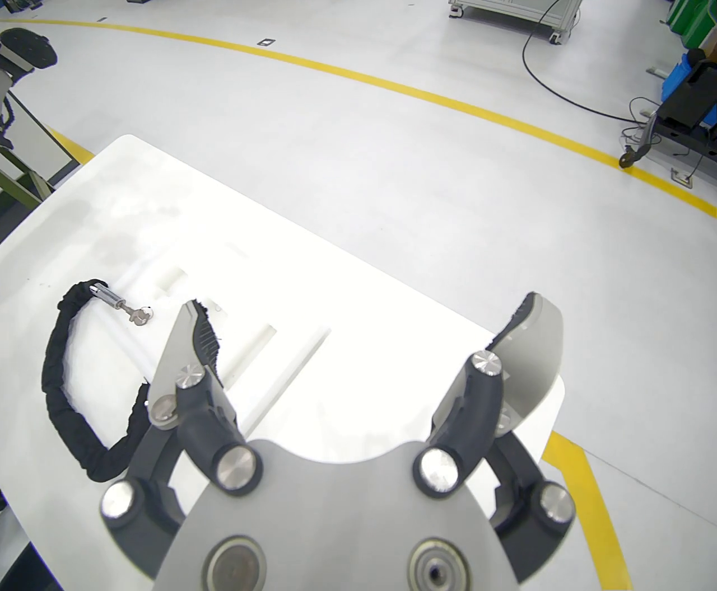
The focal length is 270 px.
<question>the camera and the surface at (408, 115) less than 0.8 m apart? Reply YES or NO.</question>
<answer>NO</answer>
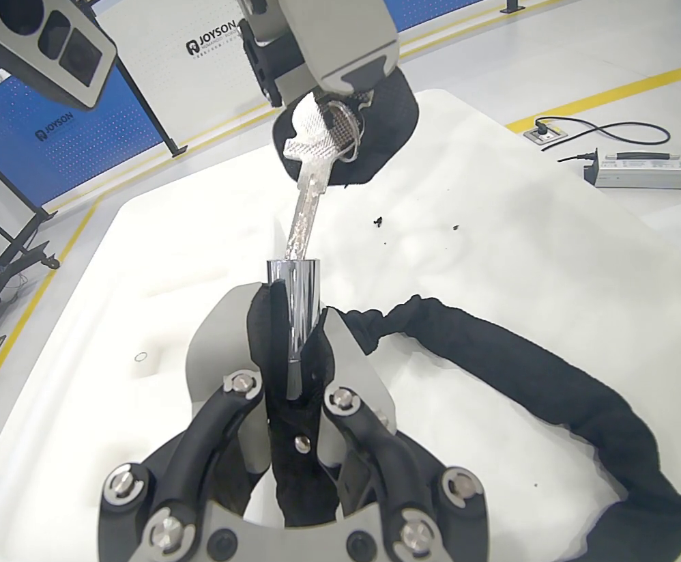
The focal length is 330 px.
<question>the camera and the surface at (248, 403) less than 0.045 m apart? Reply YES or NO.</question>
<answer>NO</answer>
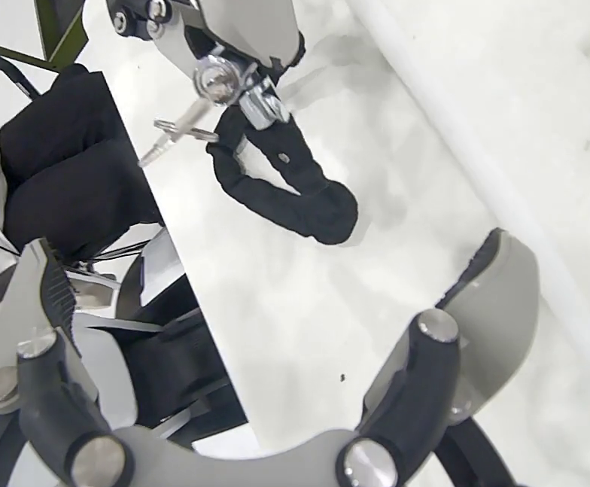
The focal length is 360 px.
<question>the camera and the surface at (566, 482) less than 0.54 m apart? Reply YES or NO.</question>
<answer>YES</answer>
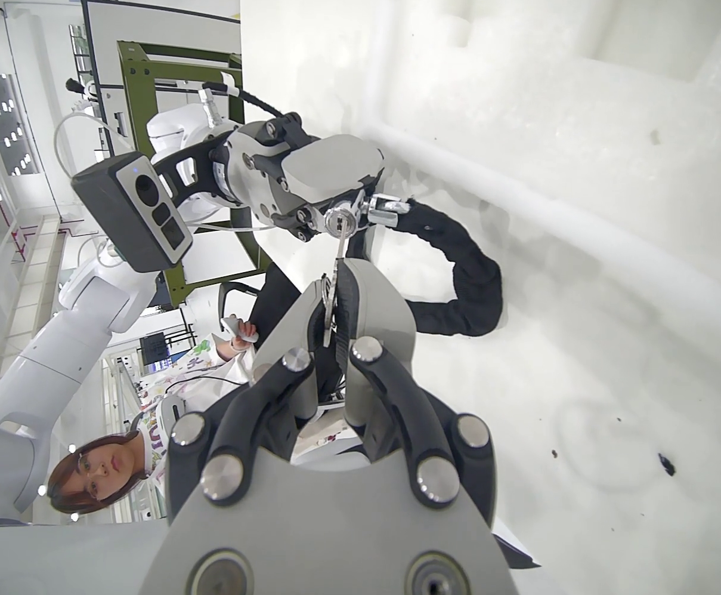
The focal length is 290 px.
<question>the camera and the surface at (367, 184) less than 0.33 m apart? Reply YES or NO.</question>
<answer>YES</answer>
